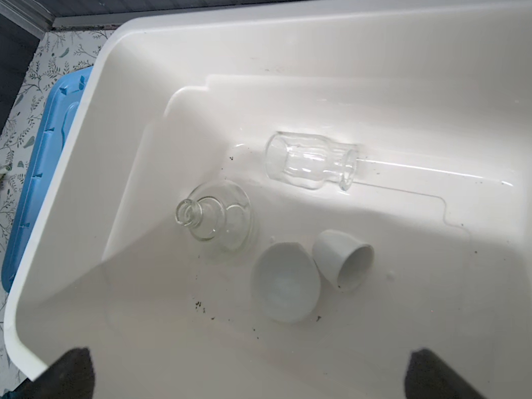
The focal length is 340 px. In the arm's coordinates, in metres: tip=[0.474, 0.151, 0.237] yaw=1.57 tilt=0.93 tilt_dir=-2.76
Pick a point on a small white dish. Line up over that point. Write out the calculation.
Small white dish: pixel (286, 284)
Spot straight below the gripper: (366, 332)
Offset right in the picture ≈ -0.062 m
Offset up in the picture ≈ 0.037 m
Picture right, in the arm's axes = (cos(yaw), sin(yaw)) = (cos(1.57), sin(1.57)) = (0.001, 1.000)
Picture up, in the arm's axes = (-sin(yaw), cos(yaw)) = (-1.000, 0.001)
Move = offset right × picture right + offset up × picture up = -0.062 × (0.001, 1.000) + 0.037 × (-1.000, 0.001) = (-0.037, -0.062) m
New position = tip + move = (0.474, 0.151) + (-0.037, -0.062) = (0.437, 0.089) m
Length of the move = √((-0.037)² + (-0.062)²) = 0.072 m
Lined up before moving (within 0.02 m)? 0.072 ≥ 0.02, so no
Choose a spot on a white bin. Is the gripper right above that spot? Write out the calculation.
White bin: pixel (519, 99)
Spot straight below the gripper: (366, 332)
Offset right in the picture ≈ 0.108 m
Offset up in the picture ≈ 0.111 m
Picture right, in the arm's axes = (cos(yaw), sin(yaw)) = (cos(1.57), sin(1.57)) = (0.001, 1.000)
Picture up, in the arm's axes = (-sin(yaw), cos(yaw)) = (-1.000, 0.001)
Move = offset right × picture right + offset up × picture up = 0.108 × (0.001, 1.000) + 0.111 × (-1.000, 0.001) = (-0.111, 0.108) m
New position = tip + move = (0.474, 0.151) + (-0.111, 0.108) = (0.363, 0.259) m
Length of the move = √((-0.111)² + 0.108²) = 0.155 m
Lined up (within 0.02 m)? 0.155 ≥ 0.02, so no
